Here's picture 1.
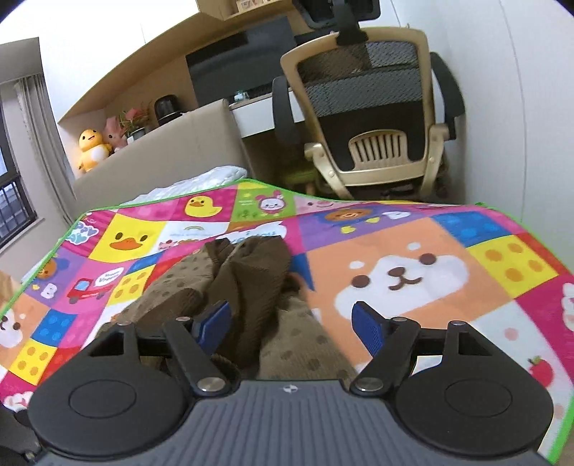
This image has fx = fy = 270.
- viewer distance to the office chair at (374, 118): 0.79 m.
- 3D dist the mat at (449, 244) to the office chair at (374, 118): 0.64 m.
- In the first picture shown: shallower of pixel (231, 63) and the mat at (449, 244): The mat at (449, 244).
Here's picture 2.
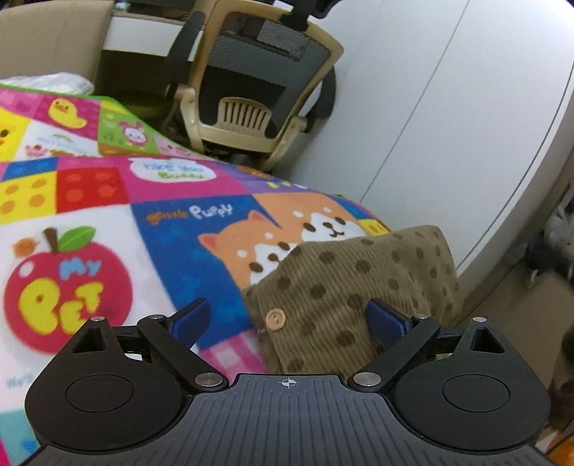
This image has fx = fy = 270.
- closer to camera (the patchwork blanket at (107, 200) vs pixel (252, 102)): The patchwork blanket at (107, 200).
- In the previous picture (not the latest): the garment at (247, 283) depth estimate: 0.27 m.
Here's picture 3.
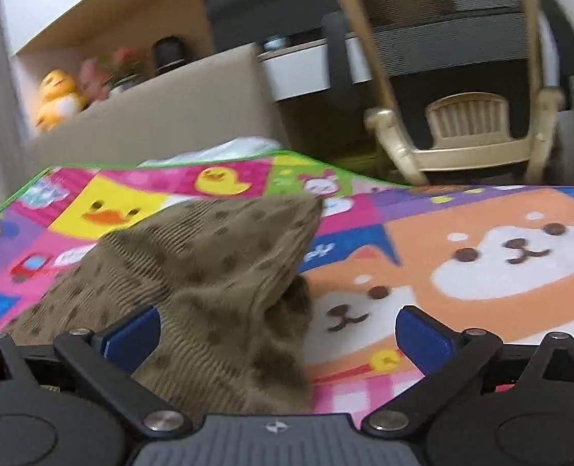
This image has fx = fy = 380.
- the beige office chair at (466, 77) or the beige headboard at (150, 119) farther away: The beige headboard.
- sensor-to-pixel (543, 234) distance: 0.28 m.
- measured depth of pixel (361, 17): 0.78 m.
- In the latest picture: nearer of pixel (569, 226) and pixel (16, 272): Pixel (569, 226).
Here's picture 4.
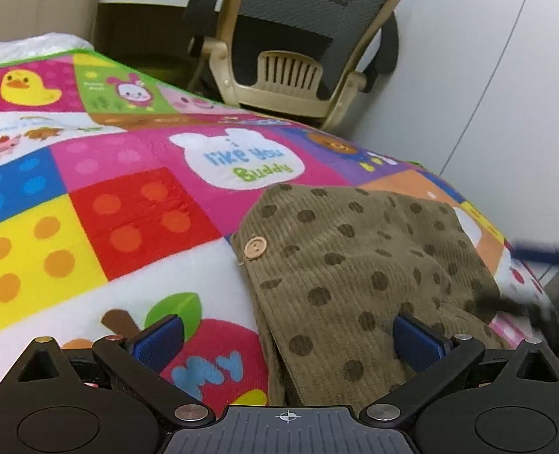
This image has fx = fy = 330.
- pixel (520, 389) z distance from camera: 0.06 m.
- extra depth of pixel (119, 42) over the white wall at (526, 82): 0.58 m.
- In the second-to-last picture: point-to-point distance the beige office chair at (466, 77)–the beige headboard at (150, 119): 1.15 m.
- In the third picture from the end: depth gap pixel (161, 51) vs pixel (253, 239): 0.50 m.
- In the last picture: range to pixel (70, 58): 0.53 m.
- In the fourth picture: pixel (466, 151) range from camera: 0.71 m.
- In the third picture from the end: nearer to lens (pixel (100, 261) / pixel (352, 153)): Pixel (100, 261).
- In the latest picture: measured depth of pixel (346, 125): 1.17 m.
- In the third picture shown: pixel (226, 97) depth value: 1.29 m.
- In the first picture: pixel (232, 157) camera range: 1.24 m.
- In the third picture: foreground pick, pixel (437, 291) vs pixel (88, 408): Pixel (88, 408).
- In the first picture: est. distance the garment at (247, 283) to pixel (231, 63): 1.61 m.
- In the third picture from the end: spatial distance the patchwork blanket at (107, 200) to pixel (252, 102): 0.75 m.
